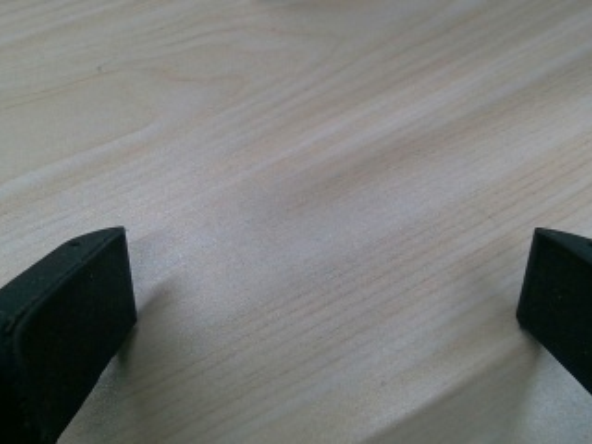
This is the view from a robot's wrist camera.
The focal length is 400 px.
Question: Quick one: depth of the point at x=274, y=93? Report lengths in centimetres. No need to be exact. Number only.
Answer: 13

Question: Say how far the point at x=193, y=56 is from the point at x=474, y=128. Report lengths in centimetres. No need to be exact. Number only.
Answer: 10

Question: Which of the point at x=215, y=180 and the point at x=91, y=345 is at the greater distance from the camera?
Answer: point at x=215, y=180

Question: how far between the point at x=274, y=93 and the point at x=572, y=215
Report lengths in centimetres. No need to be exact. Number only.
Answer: 9

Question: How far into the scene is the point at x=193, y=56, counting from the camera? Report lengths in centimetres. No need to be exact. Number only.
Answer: 14

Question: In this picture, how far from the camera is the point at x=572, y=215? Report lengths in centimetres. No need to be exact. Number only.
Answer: 11

